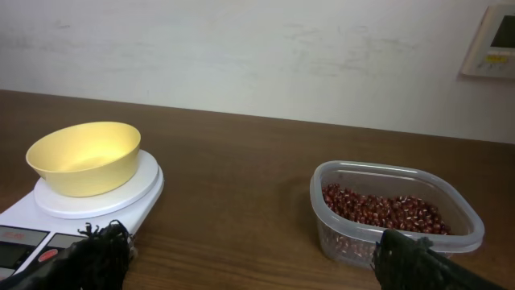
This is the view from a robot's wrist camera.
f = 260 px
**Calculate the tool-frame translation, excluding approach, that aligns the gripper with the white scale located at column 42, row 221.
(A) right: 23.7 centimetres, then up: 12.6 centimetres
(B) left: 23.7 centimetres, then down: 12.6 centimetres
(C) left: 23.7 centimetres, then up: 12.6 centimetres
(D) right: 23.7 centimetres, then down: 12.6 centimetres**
B

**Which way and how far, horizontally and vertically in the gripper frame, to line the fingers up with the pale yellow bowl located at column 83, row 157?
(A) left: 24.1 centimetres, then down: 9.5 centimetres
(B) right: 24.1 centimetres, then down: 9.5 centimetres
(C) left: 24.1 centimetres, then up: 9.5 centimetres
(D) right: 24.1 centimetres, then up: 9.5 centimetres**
A

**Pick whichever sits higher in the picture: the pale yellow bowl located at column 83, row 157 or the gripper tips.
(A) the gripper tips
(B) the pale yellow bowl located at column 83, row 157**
B

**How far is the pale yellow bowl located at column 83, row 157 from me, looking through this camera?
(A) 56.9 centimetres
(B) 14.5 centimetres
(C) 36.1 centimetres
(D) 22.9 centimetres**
C

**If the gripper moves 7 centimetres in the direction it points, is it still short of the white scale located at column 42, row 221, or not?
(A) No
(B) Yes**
B

